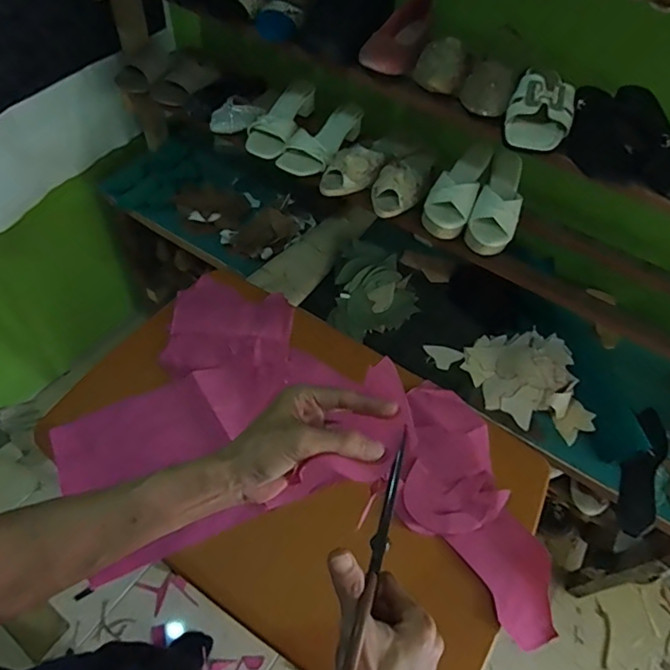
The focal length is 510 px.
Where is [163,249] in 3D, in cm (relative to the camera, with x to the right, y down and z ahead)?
(-50.7, -25.2, 148.6)

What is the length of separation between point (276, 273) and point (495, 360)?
51.0 centimetres

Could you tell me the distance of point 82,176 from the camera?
51.79 inches

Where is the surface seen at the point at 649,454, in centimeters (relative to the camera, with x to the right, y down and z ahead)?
(60.2, 22.8, 101.1)

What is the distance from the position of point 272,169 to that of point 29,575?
1135 millimetres

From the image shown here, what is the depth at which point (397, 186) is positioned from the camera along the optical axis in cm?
96.1

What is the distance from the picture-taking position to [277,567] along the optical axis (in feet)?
2.515

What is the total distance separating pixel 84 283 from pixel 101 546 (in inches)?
49.38

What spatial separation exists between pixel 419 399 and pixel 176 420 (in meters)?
0.420

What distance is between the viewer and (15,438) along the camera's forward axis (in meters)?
1.537

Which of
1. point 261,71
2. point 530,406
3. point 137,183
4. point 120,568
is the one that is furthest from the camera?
point 137,183

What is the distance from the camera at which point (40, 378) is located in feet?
5.193

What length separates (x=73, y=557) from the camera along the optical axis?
1.285 feet

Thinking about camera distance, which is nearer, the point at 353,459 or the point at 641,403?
the point at 353,459

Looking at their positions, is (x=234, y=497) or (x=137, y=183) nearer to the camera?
(x=234, y=497)

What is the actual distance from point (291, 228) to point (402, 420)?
2.827ft

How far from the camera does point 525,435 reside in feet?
3.401

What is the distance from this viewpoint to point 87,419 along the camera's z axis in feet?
2.732

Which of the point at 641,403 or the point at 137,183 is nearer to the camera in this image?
the point at 641,403

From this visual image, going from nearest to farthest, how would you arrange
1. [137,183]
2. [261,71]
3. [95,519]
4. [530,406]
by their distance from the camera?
[95,519]
[530,406]
[261,71]
[137,183]

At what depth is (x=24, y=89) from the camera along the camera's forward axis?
106.2cm

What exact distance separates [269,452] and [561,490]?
1.056m

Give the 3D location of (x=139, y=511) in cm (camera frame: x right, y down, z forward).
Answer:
(-15.5, 13.9, 40.4)
